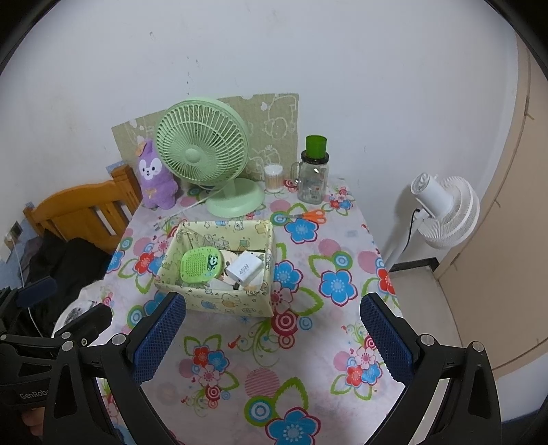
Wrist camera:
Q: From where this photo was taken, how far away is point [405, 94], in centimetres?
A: Depth: 46.4 centimetres.
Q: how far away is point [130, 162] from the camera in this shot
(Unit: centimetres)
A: That's 58.7 centimetres.
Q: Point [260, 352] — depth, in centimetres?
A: About 32.9 centimetres from the camera.
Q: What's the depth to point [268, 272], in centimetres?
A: Its depth is about 33.2 centimetres.
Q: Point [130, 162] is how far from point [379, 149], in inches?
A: It comes to 34.2 inches.
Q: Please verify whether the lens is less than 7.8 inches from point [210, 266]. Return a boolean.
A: False
